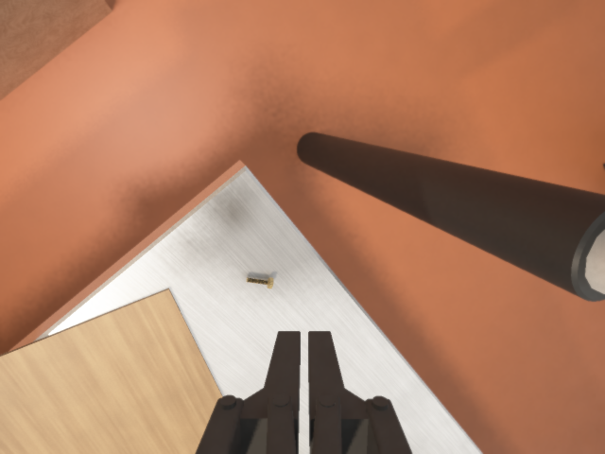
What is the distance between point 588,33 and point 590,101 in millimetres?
217

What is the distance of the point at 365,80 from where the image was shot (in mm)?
1012

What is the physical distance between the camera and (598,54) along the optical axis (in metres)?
1.217

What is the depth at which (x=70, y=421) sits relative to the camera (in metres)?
0.232

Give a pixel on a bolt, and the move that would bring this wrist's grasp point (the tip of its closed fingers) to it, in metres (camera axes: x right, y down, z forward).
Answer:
(262, 282), offset (-0.027, -0.014, 0.085)

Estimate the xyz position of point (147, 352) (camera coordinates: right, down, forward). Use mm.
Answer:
(-97, 78, 234)

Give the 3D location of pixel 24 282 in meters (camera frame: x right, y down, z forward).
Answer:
(-0.677, 0.134, 0.911)

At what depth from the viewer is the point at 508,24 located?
3.569ft

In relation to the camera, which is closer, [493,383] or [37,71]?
[37,71]

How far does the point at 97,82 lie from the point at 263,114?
378 millimetres

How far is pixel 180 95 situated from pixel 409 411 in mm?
830

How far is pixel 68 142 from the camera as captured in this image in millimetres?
850

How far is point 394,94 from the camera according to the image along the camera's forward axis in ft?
3.441

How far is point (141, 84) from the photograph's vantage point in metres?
0.859

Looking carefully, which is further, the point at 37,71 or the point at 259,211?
the point at 37,71

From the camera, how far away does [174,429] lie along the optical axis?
0.257 meters

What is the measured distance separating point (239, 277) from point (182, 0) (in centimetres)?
83.2

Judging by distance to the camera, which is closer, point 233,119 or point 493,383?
point 233,119
